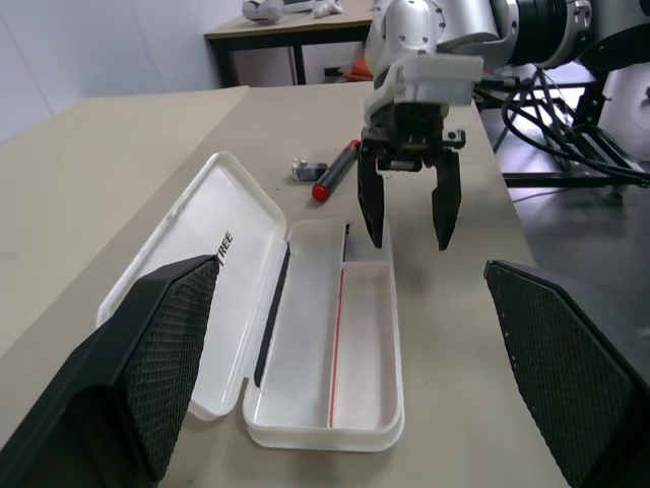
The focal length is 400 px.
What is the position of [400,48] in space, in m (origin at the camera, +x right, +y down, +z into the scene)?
(0.049, -0.129, 0.256)

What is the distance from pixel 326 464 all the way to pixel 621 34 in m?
0.34

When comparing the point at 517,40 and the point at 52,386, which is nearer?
the point at 52,386

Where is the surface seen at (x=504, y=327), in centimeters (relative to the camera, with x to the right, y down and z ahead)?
(4.2, 1.9, 9.4)

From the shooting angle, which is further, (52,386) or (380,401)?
(380,401)

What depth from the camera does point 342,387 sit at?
23.4cm

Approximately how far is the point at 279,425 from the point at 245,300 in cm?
8.3

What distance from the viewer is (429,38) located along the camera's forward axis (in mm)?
260

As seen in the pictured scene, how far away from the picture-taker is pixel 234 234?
28.2 centimetres

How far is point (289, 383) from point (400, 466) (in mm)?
78

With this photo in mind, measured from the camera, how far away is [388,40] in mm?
262

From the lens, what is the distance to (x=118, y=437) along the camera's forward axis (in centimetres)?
6.1

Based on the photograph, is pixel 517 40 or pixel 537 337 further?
pixel 517 40

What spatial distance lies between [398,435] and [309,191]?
273 millimetres

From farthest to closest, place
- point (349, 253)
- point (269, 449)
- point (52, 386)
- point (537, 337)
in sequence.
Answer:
point (349, 253) > point (269, 449) > point (537, 337) > point (52, 386)

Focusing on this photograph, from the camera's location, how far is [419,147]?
280mm

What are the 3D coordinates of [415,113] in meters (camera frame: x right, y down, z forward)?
(0.058, -0.086, 0.255)

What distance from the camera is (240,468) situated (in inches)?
8.18

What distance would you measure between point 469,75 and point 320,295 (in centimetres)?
17.2

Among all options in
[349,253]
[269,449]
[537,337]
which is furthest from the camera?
[349,253]

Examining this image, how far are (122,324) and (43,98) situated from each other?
0.90 meters

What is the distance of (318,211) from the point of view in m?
0.39

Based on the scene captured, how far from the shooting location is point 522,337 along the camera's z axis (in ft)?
0.28
